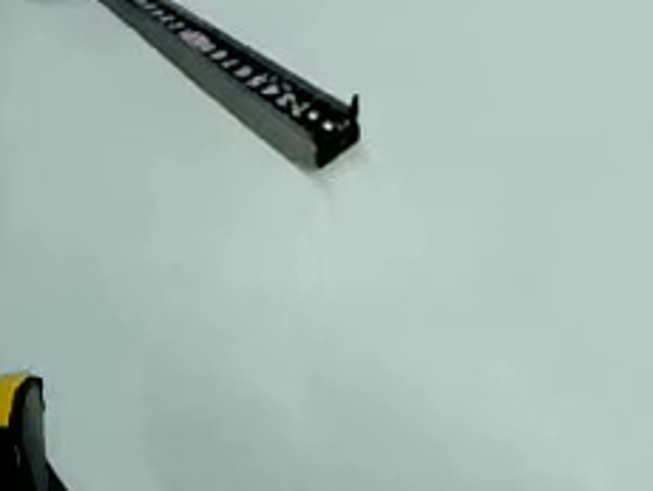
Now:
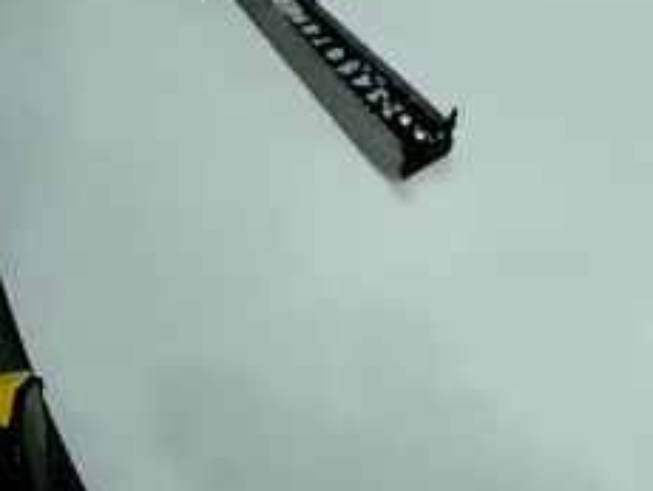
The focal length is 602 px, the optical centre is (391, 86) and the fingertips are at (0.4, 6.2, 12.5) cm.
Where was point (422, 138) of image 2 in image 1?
[330, 128]
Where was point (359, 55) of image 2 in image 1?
[265, 69]
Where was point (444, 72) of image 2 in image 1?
[345, 74]
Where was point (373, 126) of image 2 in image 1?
[285, 126]
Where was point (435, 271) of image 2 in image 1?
[361, 244]
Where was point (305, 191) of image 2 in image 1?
[230, 193]
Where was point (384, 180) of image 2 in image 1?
[301, 172]
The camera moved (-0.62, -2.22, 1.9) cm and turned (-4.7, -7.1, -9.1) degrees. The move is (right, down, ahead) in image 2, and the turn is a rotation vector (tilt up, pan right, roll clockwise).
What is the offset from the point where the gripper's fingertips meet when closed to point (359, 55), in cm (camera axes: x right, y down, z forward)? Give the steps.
Same point in image 1: (265, 69)
Lens distortion: small
With the camera's turn undone = (265, 69) rotated by (4.7, 7.1, 9.1) degrees = (349, 7)
Disparity in y = 7 − 55 = -48 px
Pixels from centre = 7 − 86 = -79 px
Depth = (focal length × move down − pixels from centre × move ahead) ÷ disparity = (602 × (-2.22) − (-79) × 1.9) ÷ (-48) = (-1336.44 − (-150.1)) ÷ (-48) = -1186.34 ÷ (-48) = 24.7 cm
Right of the camera = (x − centre x) × depth ÷ focal length = (359 − 391) × 24.7 ÷ 602 = -1.3 cm
Down from the camera = (y − centre y) × depth ÷ focal length = (55 − 86) × 24.7 ÷ 602 = -1.3 cm
Offset = (right, down, depth) − fingertips = (-1.3, -1.3, 24.7) − (0.4, 6.2, 12.5) = (-1.7, -7.5, 12.2) cm
If I closed now, would that point be between the fingertips? no
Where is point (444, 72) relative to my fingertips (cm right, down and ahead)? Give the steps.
Same point in image 1: (345, 74)
Lens distortion: small
With the camera's turn undone = (345, 74) rotated by (4.7, 7.1, 9.1) degrees = (426, 23)
Disparity in y = 23 − 72 = -49 px
Pixels from centre = 23 − 86 = -63 px
Depth = (focal length × move down − pixels from centre × move ahead) ÷ disparity = (602 × (-2.22) − (-63) × 1.9) ÷ (-49) = (-1336.44 − (-119.7)) ÷ (-49) = -1216.74 ÷ (-49) = 24.8 cm
Right of the camera = (x − centre x) × depth ÷ focal length = (444 − 391) × 24.8 ÷ 602 = 2.2 cm
Down from the camera = (y − centre y) × depth ÷ focal length = (72 − 86) × 24.8 ÷ 602 = -0.6 cm
Offset = (right, down, depth) − fingertips = (2.2, -0.6, 24.8) − (0.4, 6.2, 12.5) = (1.8, -6.8, 12.3) cm
If I closed now, would that point be between the fingertips? no
